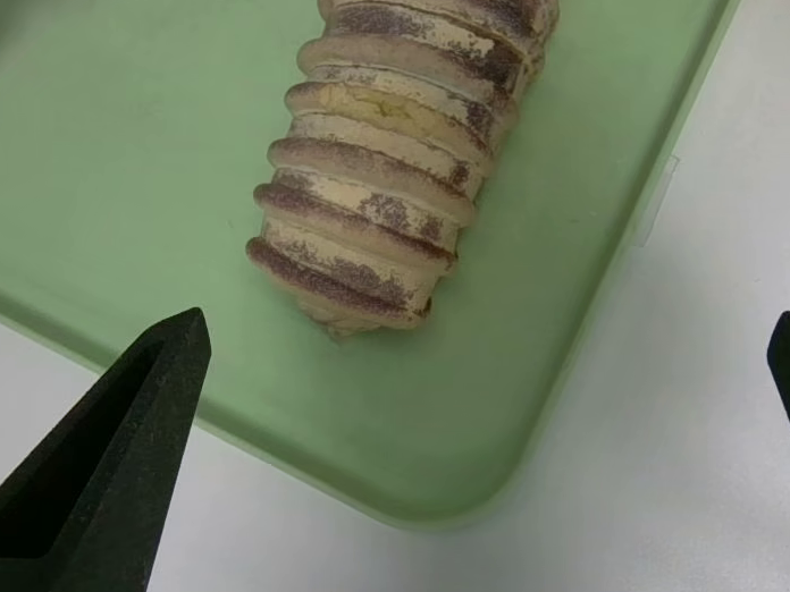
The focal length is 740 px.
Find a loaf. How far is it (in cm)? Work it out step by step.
Position in the image: (393, 150)
Endpoints: (287, 92), (495, 158)
Size in pixels = √((495 − 287)² + (158 − 92)²) = 218 px
True size ≈ 6.3 cm
Depth = focal length × true size / size in pixels = 740 × 6.3 / 218 = 21.4 cm
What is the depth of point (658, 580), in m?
0.217
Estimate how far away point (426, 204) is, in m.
0.205
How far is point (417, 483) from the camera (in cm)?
23.3
